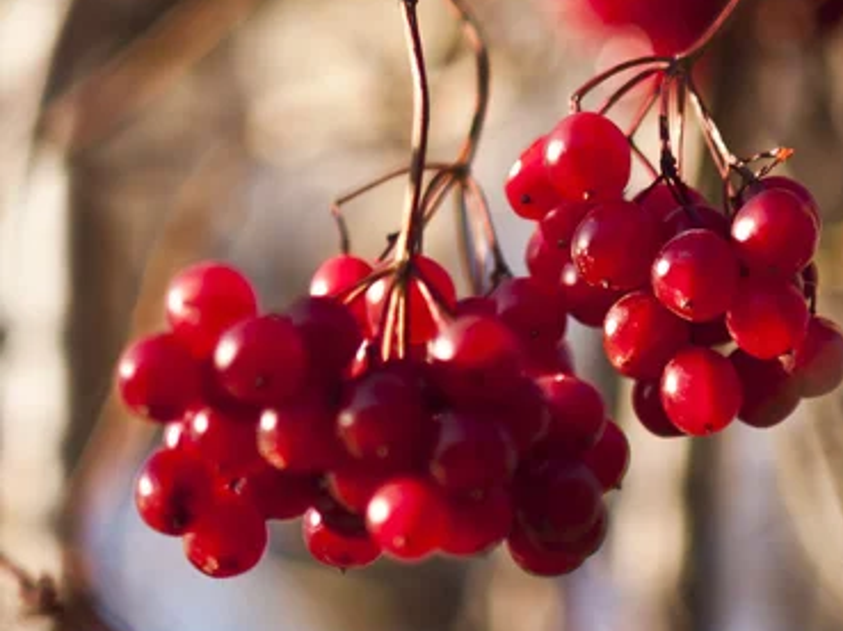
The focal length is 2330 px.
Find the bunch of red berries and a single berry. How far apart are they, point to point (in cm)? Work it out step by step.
Bunch of red berries: at (371, 424), depth ≈ 21.6 cm
Single berry: at (206, 305), depth ≈ 23.7 cm
Gap in the image plane ≈ 2.2 cm
Depth gap = 23.7 - 21.6 = 2.1 cm
Total distance = √(gap in the image plane² + depth gap²) = √(2.2² + 2.1²) = 3.0 cm
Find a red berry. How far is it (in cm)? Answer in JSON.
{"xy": [387, 417], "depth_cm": 21.7}
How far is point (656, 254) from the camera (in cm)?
23.4
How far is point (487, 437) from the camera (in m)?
0.220
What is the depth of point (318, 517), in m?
0.232
